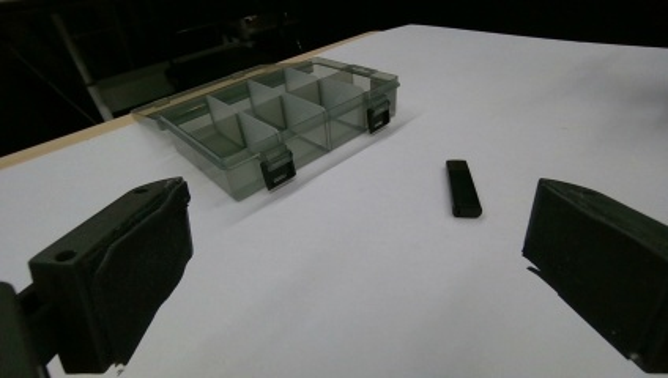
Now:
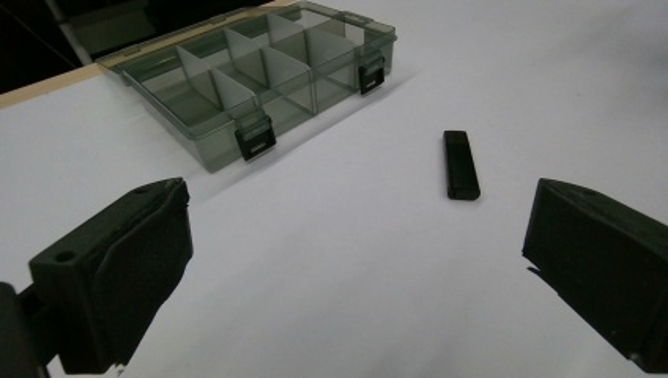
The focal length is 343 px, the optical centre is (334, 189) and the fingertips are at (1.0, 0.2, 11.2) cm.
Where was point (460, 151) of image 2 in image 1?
[462, 176]
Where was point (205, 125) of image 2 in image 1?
[236, 157]
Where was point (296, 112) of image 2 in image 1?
[312, 149]
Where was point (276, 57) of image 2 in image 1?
[294, 102]
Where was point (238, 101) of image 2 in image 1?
[263, 137]
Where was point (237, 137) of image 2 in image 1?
[262, 168]
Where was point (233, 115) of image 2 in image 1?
[259, 150]
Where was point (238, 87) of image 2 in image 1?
[263, 126]
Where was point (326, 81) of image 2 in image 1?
[337, 122]
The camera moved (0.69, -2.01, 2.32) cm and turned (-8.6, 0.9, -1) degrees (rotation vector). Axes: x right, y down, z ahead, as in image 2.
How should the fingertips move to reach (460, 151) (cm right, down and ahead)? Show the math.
Match in image 1: (462, 176)
Lens distortion: small
Corrected for the turn = (462, 176) rotated by (8.6, -0.9, 1) degrees = (459, 126)
Parallax in y = 126 - 151 = -25 px
Pixels from centre = 126 - 189 = -63 px
Depth = (focal length * move down - pixels from centre * move ahead) / parallax = (343 * (-2.01) - (-63) * 2.32) / (-25) = (-689.43 - (-146.16)) / (-25) = -543.27 / (-25) = 21.7 cm
Right of the camera = (x - centre x) * depth / focal length = (460 - 334) * 21.7 / 343 = 8.0 cm
Down from the camera = (y - centre y) * depth / focal length = (151 - 189) * 21.7 / 343 = -2.4 cm
From the fingertips = (right, down, depth) - fingertips = (8.0, -2.4, 21.7) - (1.0, 0.2, 11.2) = (7.0, -2.6, 10.5) cm
Would closing now pinch that exact spot? no
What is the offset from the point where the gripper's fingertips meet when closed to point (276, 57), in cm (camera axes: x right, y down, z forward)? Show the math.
Match in image 1: (294, 102)
Lens distortion: small
Corrected for the turn = (294, 102) rotated by (8.6, -0.9, 1) degrees = (288, 44)
Parallax in y = 44 - 57 = -13 px
Pixels from centre = 44 - 189 = -145 px
Depth = (focal length * move down - pixels from centre * move ahead) / parallax = (343 * (-2.01) - (-145) * 2.32) / (-13) = (-689.43 - (-336.4)) / (-13) = -353.03 / (-13) = 27.2 cm
Right of the camera = (x - centre x) * depth / focal length = (276 - 334) * 27.2 / 343 = -4.6 cm
Down from the camera = (y - centre y) * depth / focal length = (57 - 189) * 27.2 / 343 = -10.5 cm
From the fingertips = (right, down, depth) - fingertips = (-4.6, -10.5, 27.2) - (1.0, 0.2, 11.2) = (-5.6, -10.7, 16.0) cm
Would closing now pinch that exact spot? no
